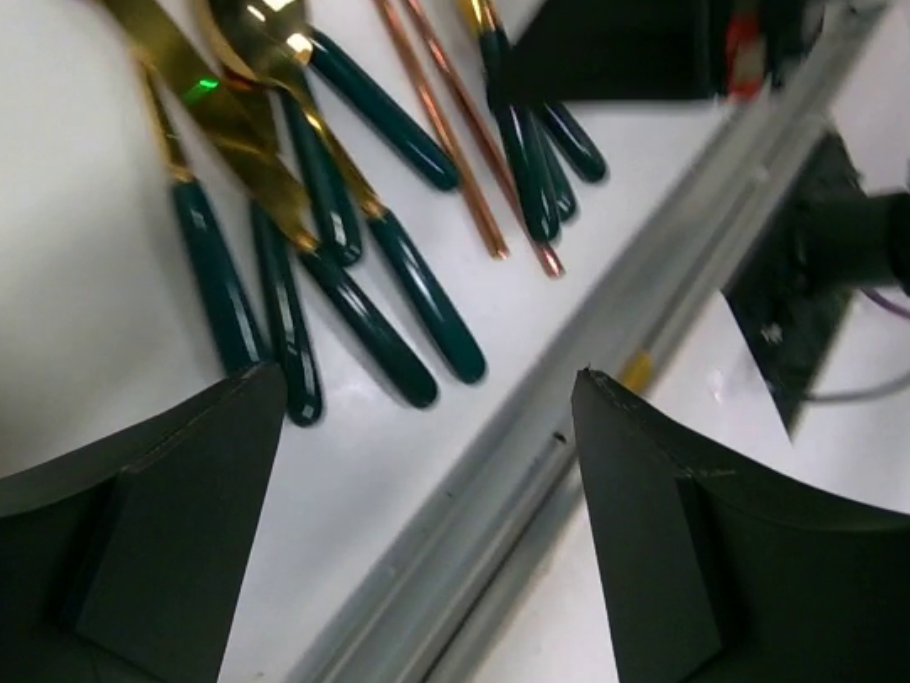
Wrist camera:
Question: Is the gripper's left side, from the camera's view, the side facing the slim teal handle at (290,335)?
Answer: yes

Question: Suppose the robot picks up the dark teal handle at (433,305), then the slim teal handle at (290,335). Which way does its hand move between the picks, right or left?
Answer: left

